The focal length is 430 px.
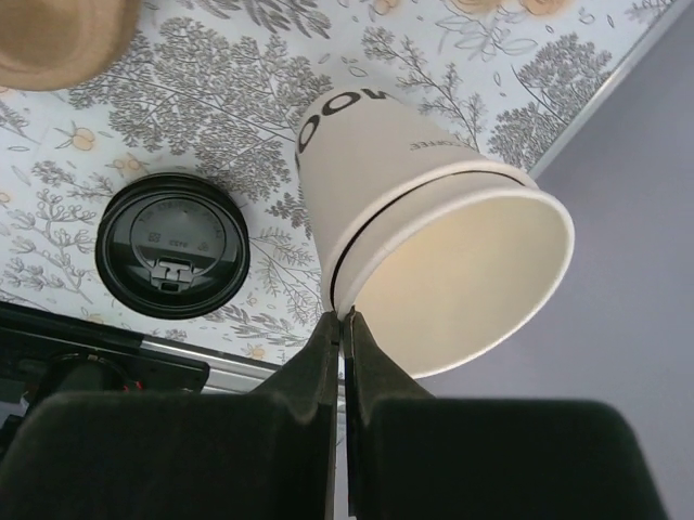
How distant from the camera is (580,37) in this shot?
25.2cm

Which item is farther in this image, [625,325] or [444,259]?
[625,325]

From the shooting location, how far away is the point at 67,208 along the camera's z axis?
28.2cm

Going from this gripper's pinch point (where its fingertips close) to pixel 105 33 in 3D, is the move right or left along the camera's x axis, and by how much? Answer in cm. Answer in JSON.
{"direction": "left", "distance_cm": 9.0}

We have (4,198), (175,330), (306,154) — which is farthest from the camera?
(175,330)

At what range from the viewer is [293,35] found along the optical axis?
0.23 meters

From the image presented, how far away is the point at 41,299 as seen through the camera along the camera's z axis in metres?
0.33

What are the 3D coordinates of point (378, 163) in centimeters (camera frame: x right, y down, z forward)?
(1.1, -3.4, 14.4)

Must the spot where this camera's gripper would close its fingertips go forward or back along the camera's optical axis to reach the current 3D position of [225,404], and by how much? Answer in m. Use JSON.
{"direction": "back", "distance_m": 0.115}

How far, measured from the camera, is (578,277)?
29.1 cm

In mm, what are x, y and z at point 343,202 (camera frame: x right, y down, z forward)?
(-1, -21, 144)

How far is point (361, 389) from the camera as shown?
0.08 meters

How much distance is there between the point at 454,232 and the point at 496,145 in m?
0.13

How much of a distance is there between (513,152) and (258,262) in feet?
0.67

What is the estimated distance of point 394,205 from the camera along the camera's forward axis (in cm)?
12.8

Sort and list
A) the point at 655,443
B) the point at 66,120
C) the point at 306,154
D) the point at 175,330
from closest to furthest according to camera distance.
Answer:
the point at 306,154 < the point at 655,443 < the point at 66,120 < the point at 175,330

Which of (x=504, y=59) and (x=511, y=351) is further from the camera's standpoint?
(x=511, y=351)

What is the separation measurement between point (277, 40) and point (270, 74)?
0.02 metres

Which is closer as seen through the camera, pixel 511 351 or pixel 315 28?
pixel 315 28

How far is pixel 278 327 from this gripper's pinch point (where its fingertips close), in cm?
24.4

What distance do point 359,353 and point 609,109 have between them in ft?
0.94

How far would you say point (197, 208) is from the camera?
0.27 m

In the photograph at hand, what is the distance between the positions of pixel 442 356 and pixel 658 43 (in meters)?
0.25

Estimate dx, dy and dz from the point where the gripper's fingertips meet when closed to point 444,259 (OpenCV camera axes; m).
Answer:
(0.046, -0.022, 0.047)

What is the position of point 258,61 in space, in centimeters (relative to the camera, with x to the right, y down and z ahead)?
(-5.0, -11.5, 23.9)

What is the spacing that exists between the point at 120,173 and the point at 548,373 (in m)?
0.31

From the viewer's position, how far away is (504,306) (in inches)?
7.12
